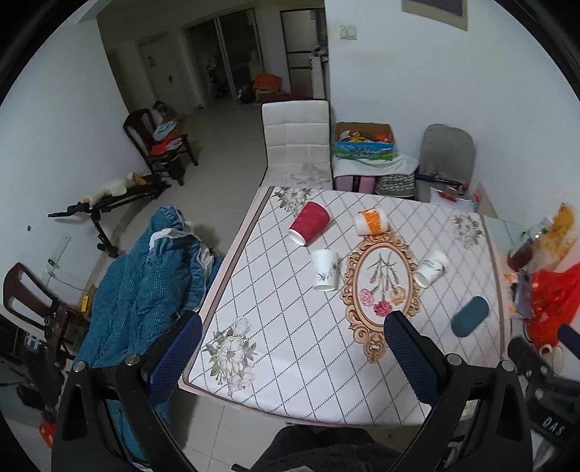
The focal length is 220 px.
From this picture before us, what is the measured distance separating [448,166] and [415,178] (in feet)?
0.86

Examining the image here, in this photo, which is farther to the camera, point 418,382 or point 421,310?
point 421,310

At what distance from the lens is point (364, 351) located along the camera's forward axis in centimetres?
44.8

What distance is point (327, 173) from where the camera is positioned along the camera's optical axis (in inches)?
49.96

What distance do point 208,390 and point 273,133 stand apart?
4.248 feet

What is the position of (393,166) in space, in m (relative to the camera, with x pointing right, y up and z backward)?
(0.576, 0.454, -1.102)

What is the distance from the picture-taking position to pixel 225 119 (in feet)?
10.18

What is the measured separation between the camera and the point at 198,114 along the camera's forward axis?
141.71 inches

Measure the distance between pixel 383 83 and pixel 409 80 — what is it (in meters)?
0.16

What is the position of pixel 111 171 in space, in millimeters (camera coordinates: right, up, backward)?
(-1785, 744, -1567)

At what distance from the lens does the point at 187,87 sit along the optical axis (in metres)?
3.30

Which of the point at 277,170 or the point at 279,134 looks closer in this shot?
the point at 279,134

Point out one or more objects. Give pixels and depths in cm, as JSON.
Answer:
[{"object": "blue quilt", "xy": [145, 283], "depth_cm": 86.4}, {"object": "dark teal case", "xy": [470, 321], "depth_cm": 38.2}, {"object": "orange-and-white cup", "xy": [371, 222], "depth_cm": 57.8}, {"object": "patterned table", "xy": [290, 327], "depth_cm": 50.4}, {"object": "white chair", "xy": [297, 142], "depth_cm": 123.3}, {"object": "white flowered cup", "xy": [325, 271], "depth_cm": 51.6}]

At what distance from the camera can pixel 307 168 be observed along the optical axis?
1308mm

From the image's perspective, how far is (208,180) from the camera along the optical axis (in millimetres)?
2113

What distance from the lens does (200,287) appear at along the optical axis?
3.300 feet

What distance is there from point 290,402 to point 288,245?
0.42m

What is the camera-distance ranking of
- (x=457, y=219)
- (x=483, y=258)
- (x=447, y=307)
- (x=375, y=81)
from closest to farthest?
(x=447, y=307) < (x=483, y=258) < (x=457, y=219) < (x=375, y=81)
